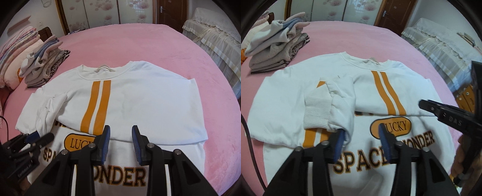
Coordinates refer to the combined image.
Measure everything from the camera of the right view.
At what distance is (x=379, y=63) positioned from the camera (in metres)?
0.298

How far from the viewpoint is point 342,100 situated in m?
0.129

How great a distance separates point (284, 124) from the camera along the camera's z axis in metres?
0.121

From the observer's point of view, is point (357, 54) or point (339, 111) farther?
point (357, 54)

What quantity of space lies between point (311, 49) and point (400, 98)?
0.371 metres

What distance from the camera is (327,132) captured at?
136 millimetres

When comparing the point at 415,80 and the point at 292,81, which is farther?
the point at 415,80

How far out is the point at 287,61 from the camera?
0.215 meters

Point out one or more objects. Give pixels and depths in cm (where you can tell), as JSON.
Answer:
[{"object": "dark cable", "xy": [247, 136]}, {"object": "white sweatshirt", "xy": [399, 84], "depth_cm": 25.4}]

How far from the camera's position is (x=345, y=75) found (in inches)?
8.55

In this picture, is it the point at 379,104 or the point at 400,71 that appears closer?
the point at 379,104

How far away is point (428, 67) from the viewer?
465 millimetres

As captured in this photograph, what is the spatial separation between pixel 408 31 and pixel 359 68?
190.9 centimetres

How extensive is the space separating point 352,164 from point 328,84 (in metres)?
0.135

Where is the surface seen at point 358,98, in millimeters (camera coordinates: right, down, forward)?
(-4, -7, 181)

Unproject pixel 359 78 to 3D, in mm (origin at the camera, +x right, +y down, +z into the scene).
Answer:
(-3, -57, 224)

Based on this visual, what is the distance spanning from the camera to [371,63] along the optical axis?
0.927 ft

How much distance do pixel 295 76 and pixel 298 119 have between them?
118 mm
